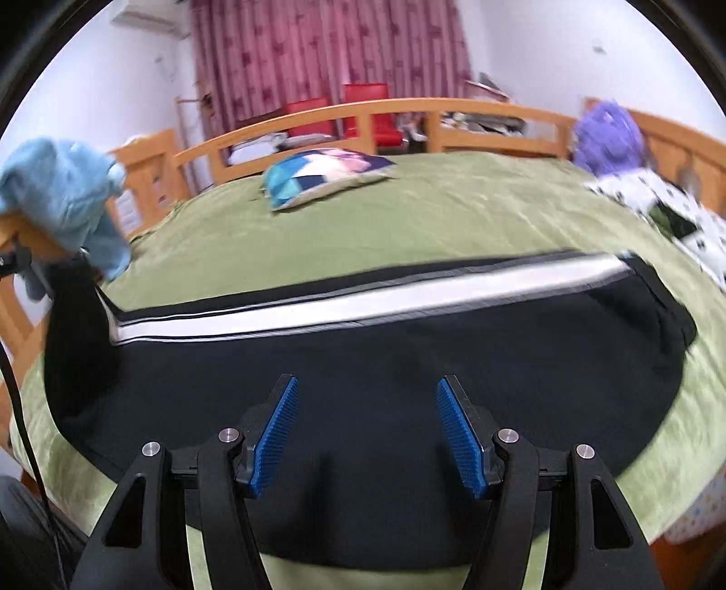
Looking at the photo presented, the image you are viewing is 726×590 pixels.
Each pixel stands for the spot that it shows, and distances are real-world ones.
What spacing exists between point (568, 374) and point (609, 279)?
0.479 ft

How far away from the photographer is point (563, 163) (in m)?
0.89

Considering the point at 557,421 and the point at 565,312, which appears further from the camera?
the point at 565,312

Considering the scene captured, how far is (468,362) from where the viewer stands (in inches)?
8.33

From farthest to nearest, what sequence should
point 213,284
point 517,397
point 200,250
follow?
point 200,250 > point 213,284 > point 517,397

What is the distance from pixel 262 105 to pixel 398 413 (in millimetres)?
2567

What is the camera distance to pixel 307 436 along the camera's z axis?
0.18 metres

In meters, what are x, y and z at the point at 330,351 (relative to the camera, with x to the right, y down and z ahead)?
(-0.035, 0.037, 0.249)

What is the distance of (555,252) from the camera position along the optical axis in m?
0.28

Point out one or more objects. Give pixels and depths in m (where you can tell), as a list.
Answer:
- light blue towel [63, 199]
- patterned cushion [325, 174]: 0.640 m
- green bedspread [408, 226]: 0.473 m
- wooden rail [363, 111]: 0.872 m

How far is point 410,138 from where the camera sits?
5.396ft

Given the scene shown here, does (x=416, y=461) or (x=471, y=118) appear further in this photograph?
(x=471, y=118)

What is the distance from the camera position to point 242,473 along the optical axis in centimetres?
6.2

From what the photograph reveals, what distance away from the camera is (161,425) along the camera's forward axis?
19.6 centimetres

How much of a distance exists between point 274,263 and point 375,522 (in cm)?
38.7

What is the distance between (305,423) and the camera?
0.19m

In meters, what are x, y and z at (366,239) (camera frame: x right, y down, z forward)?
(-0.004, -0.114, 0.448)

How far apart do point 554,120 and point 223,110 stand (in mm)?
2492
